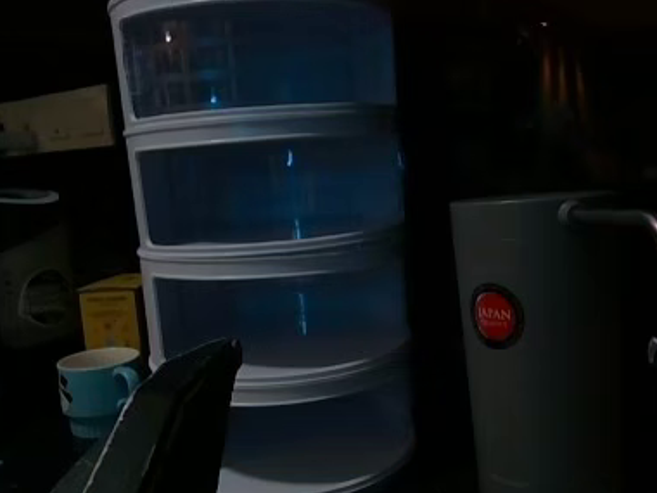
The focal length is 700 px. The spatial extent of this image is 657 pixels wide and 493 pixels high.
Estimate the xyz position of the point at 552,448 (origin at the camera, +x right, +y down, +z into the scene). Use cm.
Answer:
(16.3, 14.6, 49.7)

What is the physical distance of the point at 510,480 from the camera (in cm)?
52.0

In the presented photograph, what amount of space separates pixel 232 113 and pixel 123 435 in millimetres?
487

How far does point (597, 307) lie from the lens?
19.03 inches

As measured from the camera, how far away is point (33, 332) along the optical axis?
2.973ft

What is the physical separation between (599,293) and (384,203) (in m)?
0.219

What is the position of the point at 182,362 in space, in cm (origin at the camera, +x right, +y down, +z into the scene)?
(-2.0, 1.5, 9.7)

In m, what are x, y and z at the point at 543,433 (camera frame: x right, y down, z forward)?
(0.156, 0.135, 0.497)

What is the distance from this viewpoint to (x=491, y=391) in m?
0.519

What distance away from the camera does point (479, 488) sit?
56.7 cm

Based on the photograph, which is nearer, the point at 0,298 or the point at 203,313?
the point at 203,313

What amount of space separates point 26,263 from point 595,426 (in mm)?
701

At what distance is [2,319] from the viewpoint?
2.899ft

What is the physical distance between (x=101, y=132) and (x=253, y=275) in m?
0.592

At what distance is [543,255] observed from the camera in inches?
18.92

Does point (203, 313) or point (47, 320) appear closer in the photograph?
point (203, 313)

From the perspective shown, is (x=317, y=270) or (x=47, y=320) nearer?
(x=317, y=270)

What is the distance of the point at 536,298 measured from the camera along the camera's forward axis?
19.11 inches

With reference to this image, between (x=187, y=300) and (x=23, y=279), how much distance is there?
38.6cm

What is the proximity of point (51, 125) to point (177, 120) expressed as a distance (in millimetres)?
658

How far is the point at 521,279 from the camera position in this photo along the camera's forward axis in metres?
0.490
